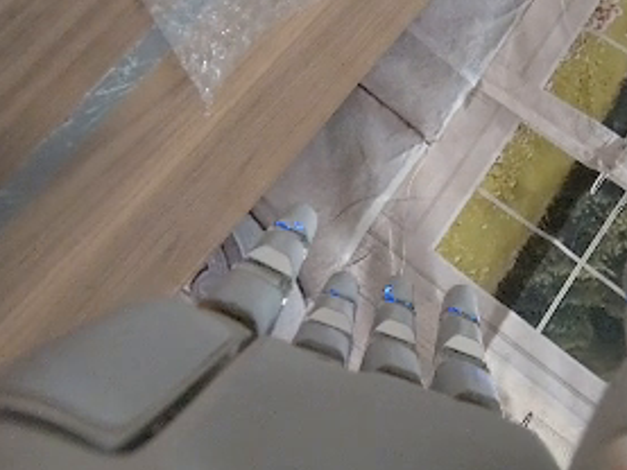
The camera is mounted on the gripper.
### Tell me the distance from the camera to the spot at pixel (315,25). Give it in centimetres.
About 34.1 cm

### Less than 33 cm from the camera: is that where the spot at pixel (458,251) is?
No

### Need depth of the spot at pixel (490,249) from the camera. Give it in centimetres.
About 46.7 cm

